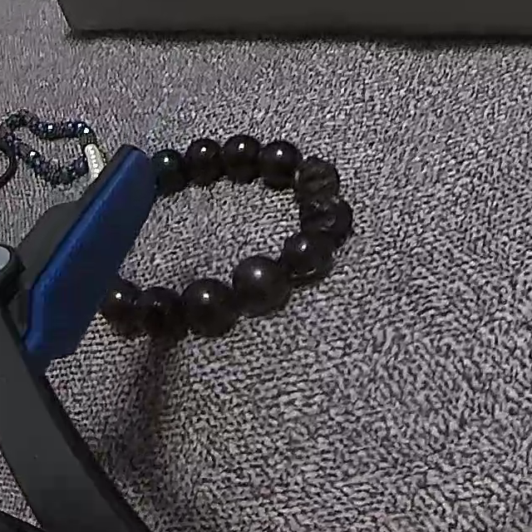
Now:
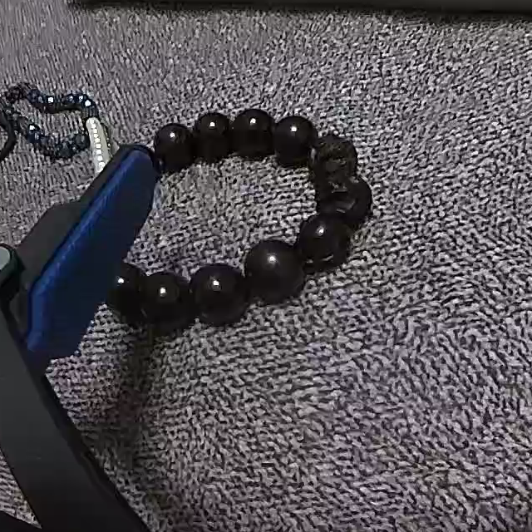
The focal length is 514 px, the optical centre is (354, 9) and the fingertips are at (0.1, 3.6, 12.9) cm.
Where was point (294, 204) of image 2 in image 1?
[280, 224]
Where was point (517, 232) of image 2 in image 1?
[491, 246]
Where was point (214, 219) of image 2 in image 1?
[205, 238]
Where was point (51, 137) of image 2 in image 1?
[52, 163]
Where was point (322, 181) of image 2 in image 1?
[306, 201]
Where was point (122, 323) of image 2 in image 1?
[120, 336]
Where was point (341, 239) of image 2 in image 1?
[323, 255]
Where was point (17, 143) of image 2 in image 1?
[18, 168]
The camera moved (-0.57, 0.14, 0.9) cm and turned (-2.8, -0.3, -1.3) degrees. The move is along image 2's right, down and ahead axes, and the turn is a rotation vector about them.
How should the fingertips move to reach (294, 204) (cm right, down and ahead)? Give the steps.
Same point in image 1: (280, 224)
Lens distortion: too large to triangulate
Depth by eye ≈ 13.7 cm
Right of the camera ≈ -1.7 cm
Down from the camera ≈ 5.5 cm
From the fingertips = (right, down, depth) − fingertips = (-1.7, 5.5, 13.7) − (0.1, 3.6, 12.9) = (-1.8, 1.9, 0.8) cm
Between the fingers? no
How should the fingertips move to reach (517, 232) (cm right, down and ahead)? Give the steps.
Same point in image 1: (491, 246)
Lens distortion: too large to triangulate
Depth by eye ≈ 12.1 cm
Right of the camera ≈ 4.3 cm
Down from the camera ≈ 5.9 cm
From the fingertips = (right, down, depth) − fingertips = (4.3, 5.9, 12.1) − (0.1, 3.6, 12.9) = (4.2, 2.3, -0.8) cm
Between the fingers? no
